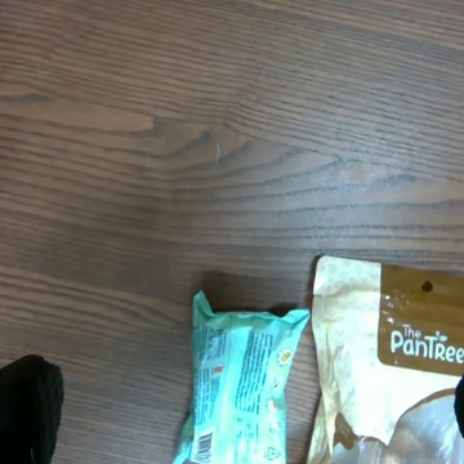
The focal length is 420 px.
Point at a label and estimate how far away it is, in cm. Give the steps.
Location: (427, 303)
Edges: (421, 370), (431, 272)
Size in pixels = sqrt((431 - 421)^2 + (370 - 272)^2) = 99 px
Actual size: about 6.7 cm
Distance = focal length * actual size / size in pixels = 420 * 6.7 / 99 = 28.4 cm
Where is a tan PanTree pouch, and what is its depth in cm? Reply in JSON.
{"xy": [406, 322], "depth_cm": 27.4}
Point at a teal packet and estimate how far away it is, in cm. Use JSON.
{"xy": [244, 342], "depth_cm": 26.7}
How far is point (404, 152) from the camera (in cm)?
29.2
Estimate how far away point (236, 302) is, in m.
0.30
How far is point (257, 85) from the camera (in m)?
0.29
